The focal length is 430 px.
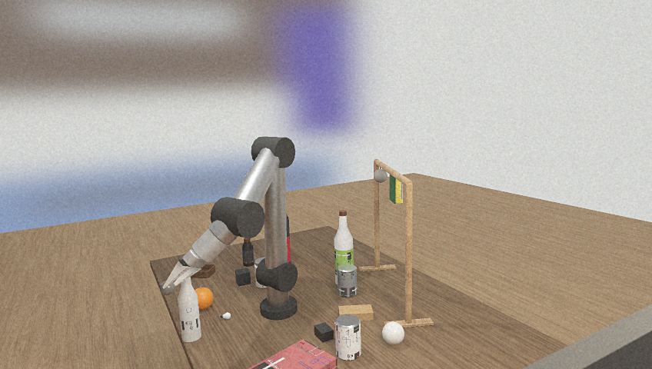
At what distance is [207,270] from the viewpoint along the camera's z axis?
190.7 centimetres

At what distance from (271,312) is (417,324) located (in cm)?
49.3

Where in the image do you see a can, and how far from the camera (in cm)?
[347,280], 159.7 cm

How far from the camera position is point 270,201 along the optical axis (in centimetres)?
142.1

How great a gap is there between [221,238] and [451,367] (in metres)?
0.727

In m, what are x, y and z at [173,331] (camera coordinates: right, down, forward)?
(-0.948, 0.914, 2.654)

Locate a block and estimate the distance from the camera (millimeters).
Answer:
(324,332), 1322 millimeters

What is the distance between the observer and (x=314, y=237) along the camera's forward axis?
2.313m

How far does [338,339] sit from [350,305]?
0.892 ft

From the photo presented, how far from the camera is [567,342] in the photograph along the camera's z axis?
240.0cm

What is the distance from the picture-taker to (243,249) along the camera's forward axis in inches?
76.30

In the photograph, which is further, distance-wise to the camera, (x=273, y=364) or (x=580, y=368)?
(x=273, y=364)

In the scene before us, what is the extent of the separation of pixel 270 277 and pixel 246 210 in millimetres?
412

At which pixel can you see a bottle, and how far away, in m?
(247, 253), 1.936 m

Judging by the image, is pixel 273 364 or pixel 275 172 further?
pixel 275 172

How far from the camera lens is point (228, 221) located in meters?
1.122

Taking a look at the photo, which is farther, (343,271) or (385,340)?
(343,271)

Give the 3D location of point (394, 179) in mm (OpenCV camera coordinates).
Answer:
(238, -17, 1492)

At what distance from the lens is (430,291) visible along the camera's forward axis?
164.1cm

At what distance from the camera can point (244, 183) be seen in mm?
1235
